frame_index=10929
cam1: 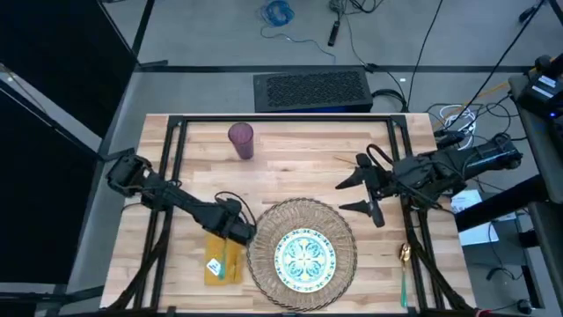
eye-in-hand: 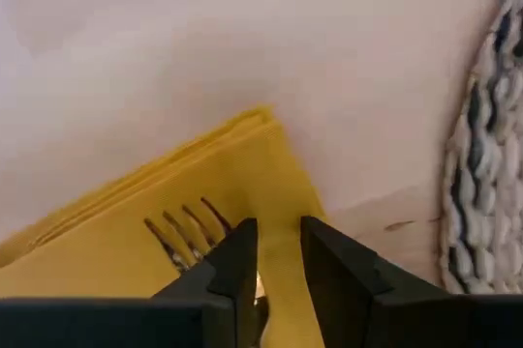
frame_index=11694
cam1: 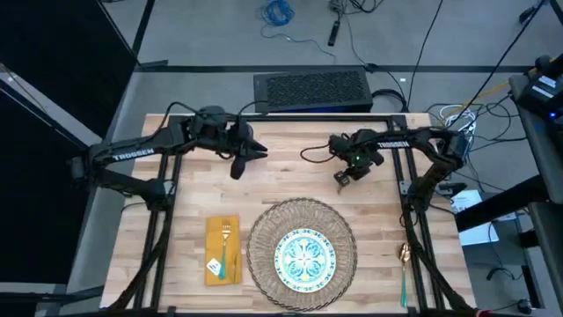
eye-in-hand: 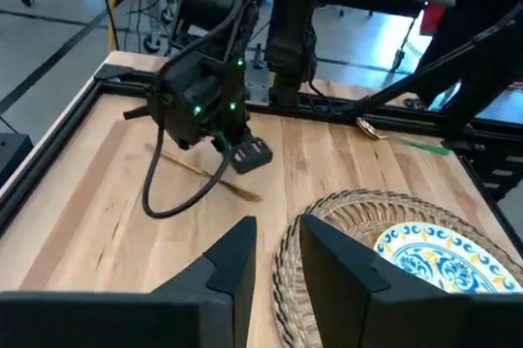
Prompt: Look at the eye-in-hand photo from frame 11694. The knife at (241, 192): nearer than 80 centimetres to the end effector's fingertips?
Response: yes

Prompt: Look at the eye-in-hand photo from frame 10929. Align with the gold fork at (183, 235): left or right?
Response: left

